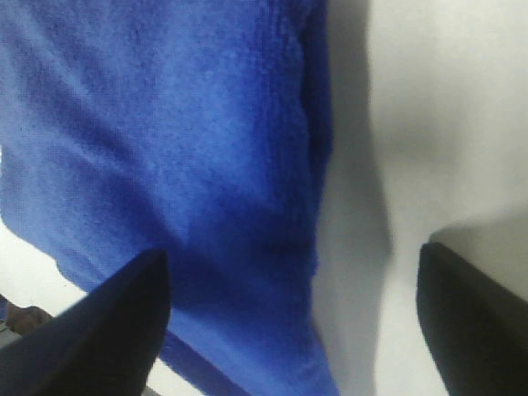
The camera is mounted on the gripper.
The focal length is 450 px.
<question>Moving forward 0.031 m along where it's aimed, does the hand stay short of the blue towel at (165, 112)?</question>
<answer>No</answer>
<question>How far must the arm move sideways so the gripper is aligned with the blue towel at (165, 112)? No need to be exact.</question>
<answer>0.03 m left</answer>
